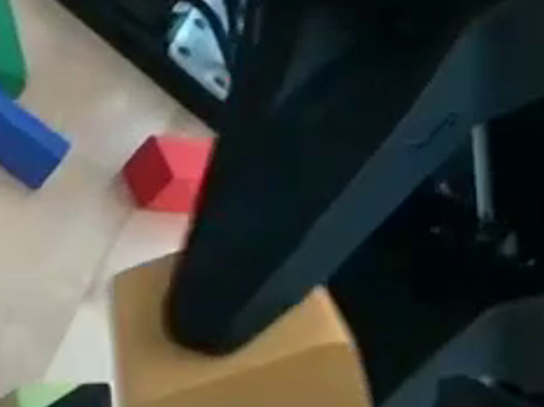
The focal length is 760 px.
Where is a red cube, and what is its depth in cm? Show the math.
Pixel: (170, 161)
Edge pixels: (161, 211), (170, 135)
Size in the image = sqrt((170 - 161)^2 + (211 - 135)^2) = 77 px
True size: about 4.0 cm
Distance from the camera = focal length * true size / size in the image = 760 * 4.0 / 77 = 39.5 cm
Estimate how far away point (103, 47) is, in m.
0.48
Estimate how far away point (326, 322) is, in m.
0.09
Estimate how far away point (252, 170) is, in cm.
10.5
